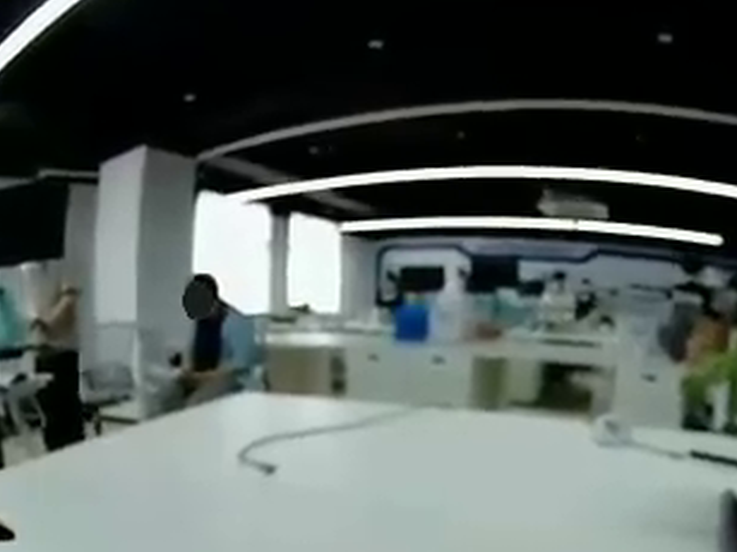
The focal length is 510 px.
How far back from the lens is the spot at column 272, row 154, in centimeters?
463.7 cm, roughly.
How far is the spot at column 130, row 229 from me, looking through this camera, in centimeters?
374.3 cm from the camera.
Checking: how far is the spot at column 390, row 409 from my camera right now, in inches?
44.7 in, roughly.
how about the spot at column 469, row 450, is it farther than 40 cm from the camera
yep
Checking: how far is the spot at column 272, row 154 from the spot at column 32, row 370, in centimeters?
Somewhere around 308.5 cm.
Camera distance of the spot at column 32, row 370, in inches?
The camera is 79.3 in from the spot at column 32, row 370.
